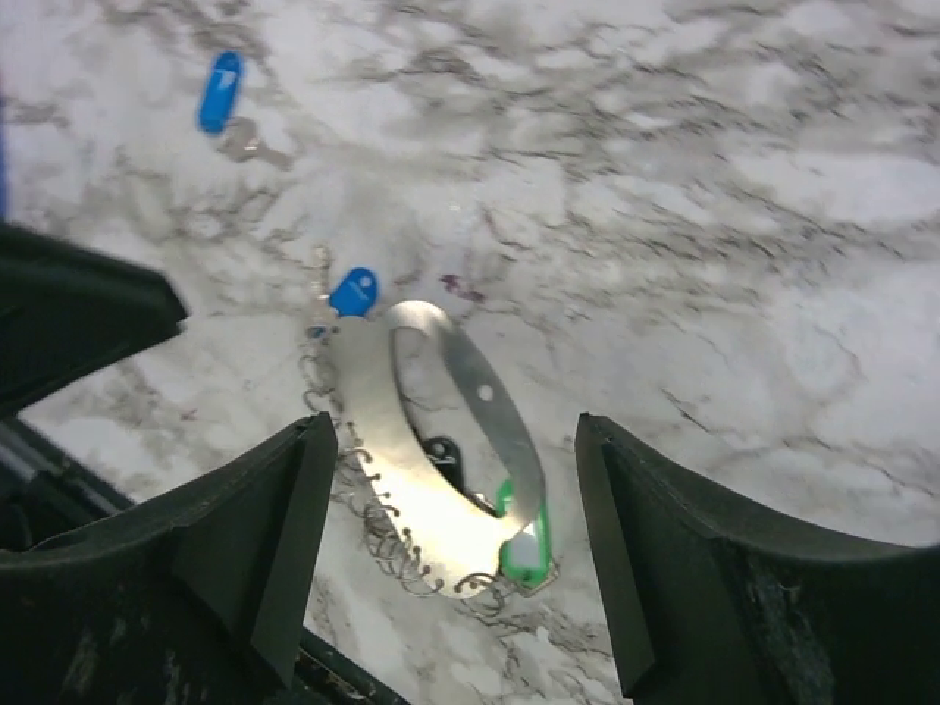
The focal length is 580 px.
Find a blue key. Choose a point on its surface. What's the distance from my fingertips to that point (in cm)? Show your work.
Where the fingertips would meet: at (451, 432), depth ≈ 14.9 cm
Blue key: at (221, 94), depth ≈ 33.2 cm
Ahead = object depth - fingertip depth = 33.2 - 14.9 = 18.3 cm
Right of the fingertips ≈ -14.2 cm
Down from the fingertips ≈ -17.2 cm
Straight-line distance = √(ahead² + right² + down²) = √(18.3² + (-14.2)² + (-17.2)²) = 28.9 cm
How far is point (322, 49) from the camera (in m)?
0.305
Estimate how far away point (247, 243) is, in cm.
33.1
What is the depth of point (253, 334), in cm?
33.1
